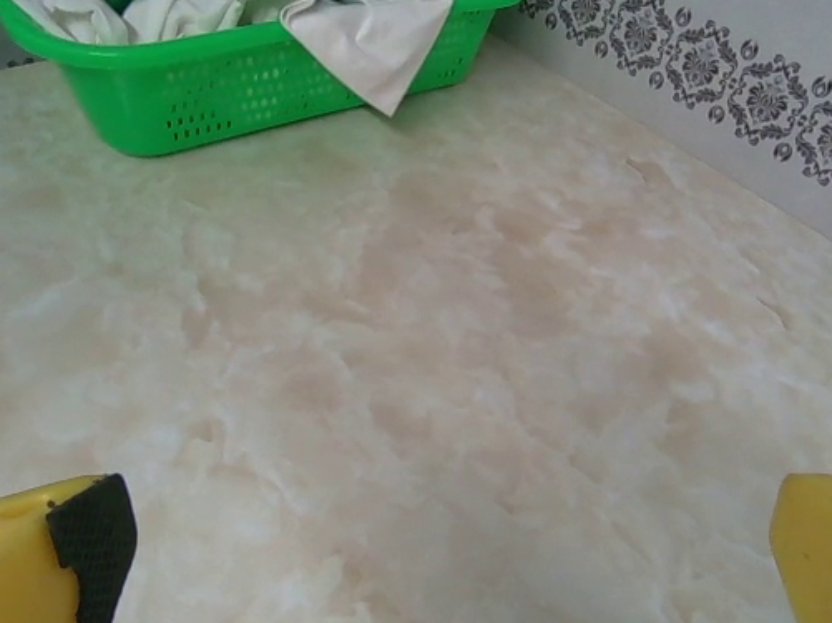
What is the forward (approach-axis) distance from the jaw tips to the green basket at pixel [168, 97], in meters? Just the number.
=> 0.337
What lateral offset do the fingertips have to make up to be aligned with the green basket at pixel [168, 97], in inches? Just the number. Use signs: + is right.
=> -6.8
